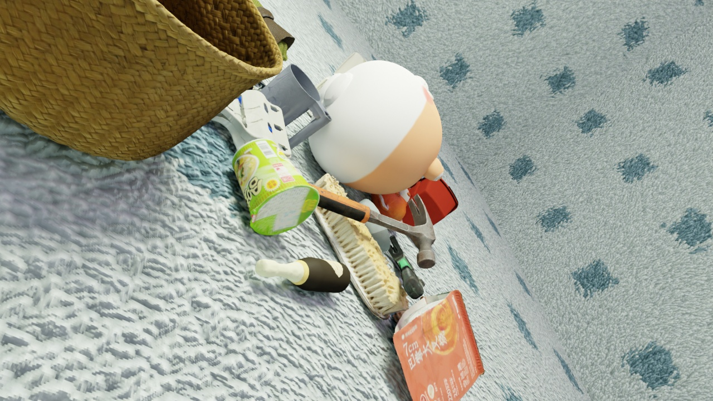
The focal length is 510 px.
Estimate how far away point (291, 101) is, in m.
0.881
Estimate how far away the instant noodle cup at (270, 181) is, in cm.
70.1
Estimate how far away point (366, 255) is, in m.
0.844
